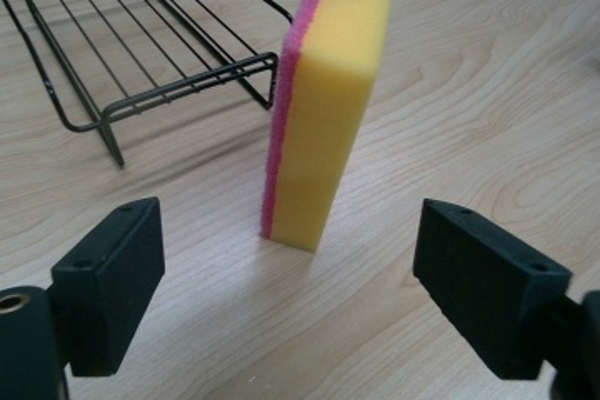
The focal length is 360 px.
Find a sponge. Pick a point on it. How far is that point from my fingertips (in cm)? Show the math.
Where the fingertips would meet: pixel (286, 224), depth ≈ 11.4 cm
Sponge: pixel (332, 50), depth ≈ 10.5 cm
Forward = object depth − fingertip depth = 10.5 − 11.4 = -0.9 cm
Right of the fingertips ≈ 1.3 cm
Down from the fingertips ≈ -5.1 cm
Total distance = √(forward² + right² + down²) = √((-0.9)² + 1.3² + (-5.1)²) = 5.3 cm
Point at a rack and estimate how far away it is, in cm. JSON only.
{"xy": [147, 37], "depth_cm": 29.4}
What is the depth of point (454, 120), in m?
0.260
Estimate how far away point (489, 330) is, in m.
0.074
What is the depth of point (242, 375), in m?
0.154
